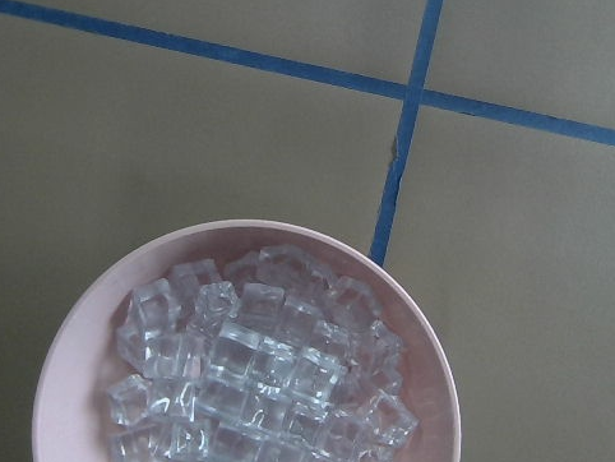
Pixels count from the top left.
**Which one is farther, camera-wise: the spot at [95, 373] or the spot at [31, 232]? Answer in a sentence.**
Measured from the camera, the farther of the spot at [95, 373] and the spot at [31, 232] is the spot at [31, 232].

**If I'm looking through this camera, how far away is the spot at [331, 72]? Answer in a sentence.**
From where the picture was taken, the spot at [331, 72] is about 374 mm away.

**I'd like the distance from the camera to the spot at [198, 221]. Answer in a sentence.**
Measured from the camera, the spot at [198, 221] is 381 mm away.

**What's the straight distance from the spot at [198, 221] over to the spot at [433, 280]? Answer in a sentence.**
The real-world distance between the spot at [198, 221] and the spot at [433, 280] is approximately 154 mm.

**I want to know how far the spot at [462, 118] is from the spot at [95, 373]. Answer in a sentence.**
Measured in 3D, the distance from the spot at [462, 118] to the spot at [95, 373] is 264 mm.

